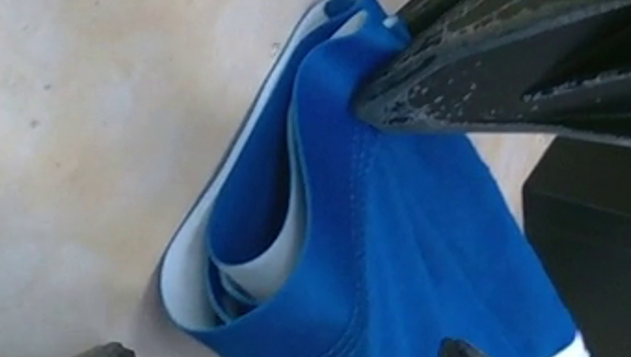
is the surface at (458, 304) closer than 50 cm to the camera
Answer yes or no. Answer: Yes
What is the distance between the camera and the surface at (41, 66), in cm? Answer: Approximately 12.0 cm
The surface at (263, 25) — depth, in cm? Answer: Approximately 16.0 cm
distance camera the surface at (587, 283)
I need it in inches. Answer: Approximately 12.7 in
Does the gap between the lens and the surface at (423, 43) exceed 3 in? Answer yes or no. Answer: Yes
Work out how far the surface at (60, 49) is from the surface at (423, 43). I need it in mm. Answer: Approximately 71 mm
